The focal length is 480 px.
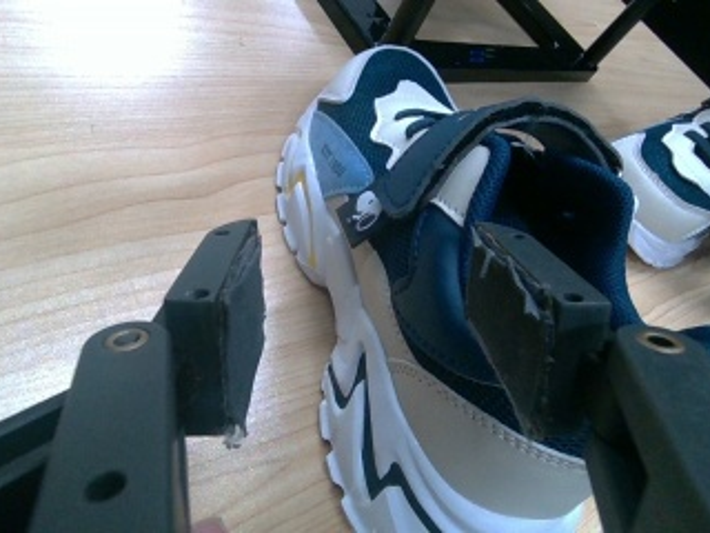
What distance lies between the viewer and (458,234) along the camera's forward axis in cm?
12.3

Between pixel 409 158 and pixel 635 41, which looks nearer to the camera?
pixel 409 158

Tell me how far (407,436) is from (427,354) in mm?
27

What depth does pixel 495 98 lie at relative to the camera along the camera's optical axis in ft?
1.155

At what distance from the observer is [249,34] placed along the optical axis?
266mm

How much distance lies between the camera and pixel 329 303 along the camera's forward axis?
0.637ft

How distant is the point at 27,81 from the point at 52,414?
0.177 metres

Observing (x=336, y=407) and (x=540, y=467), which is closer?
(x=540, y=467)

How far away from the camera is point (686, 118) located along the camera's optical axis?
1.098 ft

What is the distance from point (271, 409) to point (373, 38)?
236 mm

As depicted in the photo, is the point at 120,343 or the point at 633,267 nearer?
the point at 120,343

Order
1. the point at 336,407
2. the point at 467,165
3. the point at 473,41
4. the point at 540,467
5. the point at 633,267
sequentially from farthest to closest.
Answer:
the point at 473,41 > the point at 633,267 > the point at 336,407 > the point at 467,165 > the point at 540,467

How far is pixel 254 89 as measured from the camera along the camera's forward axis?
9.56 inches

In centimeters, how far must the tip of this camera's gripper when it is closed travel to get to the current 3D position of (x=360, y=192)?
5.8

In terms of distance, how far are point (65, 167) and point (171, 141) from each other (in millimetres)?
45

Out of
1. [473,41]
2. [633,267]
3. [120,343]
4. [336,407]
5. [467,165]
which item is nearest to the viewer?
[120,343]

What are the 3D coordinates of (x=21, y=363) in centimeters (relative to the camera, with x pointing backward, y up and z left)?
(-13.5, -2.8, 9.7)

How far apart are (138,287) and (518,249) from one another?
0.418 ft

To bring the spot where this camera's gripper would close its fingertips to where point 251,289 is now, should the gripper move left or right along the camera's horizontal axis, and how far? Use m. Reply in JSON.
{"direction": "left", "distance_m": 0.021}

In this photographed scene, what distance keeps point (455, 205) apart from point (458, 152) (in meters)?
0.016

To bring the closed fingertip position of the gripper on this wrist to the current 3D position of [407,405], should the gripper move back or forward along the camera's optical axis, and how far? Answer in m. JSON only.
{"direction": "forward", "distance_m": 0.028}

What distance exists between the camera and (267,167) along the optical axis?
0.717ft

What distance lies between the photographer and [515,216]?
17.3 centimetres

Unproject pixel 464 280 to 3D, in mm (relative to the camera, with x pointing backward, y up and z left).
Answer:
(-111, -3, -25)

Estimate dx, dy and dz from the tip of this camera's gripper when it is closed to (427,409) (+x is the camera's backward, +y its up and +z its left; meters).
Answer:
(-0.023, -0.043, -0.019)

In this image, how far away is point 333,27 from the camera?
30.8 centimetres

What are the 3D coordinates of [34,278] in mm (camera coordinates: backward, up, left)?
(-149, -4, 103)
